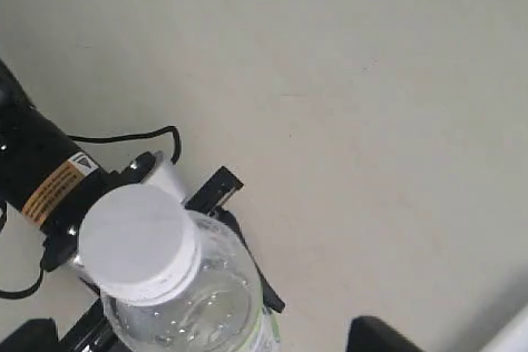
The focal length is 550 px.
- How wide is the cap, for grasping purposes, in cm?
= 4.2
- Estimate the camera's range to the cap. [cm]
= 18.2
